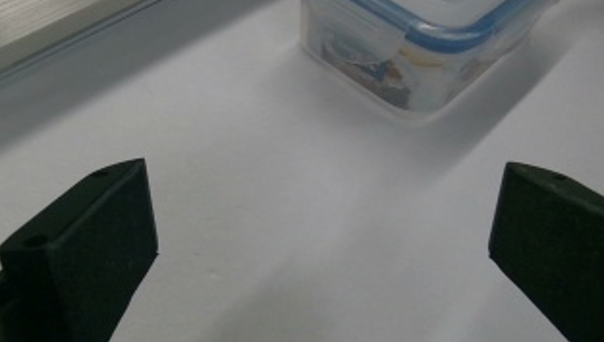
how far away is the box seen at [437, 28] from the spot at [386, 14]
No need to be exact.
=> 0.02 meters
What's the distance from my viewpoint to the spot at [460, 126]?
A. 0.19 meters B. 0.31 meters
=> A. 0.19 meters
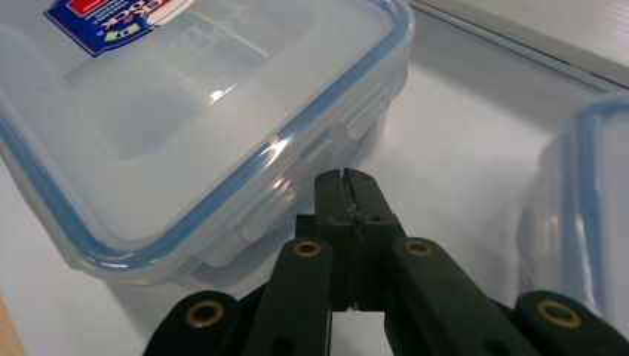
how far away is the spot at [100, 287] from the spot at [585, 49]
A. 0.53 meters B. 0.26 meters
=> B. 0.26 meters
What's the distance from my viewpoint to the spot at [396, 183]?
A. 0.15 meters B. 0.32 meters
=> A. 0.15 meters
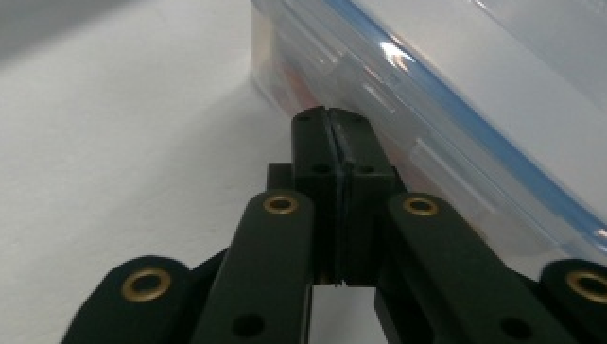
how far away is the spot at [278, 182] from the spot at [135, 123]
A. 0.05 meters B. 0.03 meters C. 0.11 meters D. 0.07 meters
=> D. 0.07 meters
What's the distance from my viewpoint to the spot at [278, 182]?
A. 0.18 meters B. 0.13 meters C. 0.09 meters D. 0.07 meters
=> C. 0.09 meters
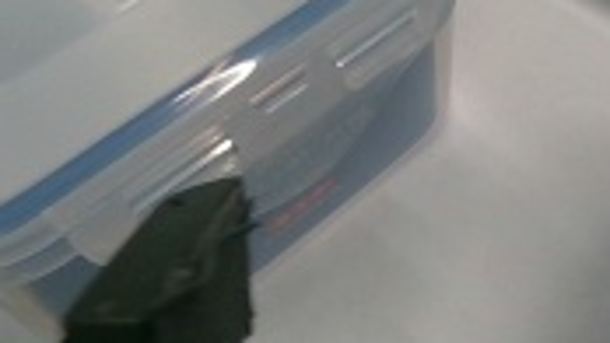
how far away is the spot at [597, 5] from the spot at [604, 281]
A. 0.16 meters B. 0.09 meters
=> B. 0.09 meters
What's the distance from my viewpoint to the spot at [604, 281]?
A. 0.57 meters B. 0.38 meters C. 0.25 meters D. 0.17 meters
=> D. 0.17 meters
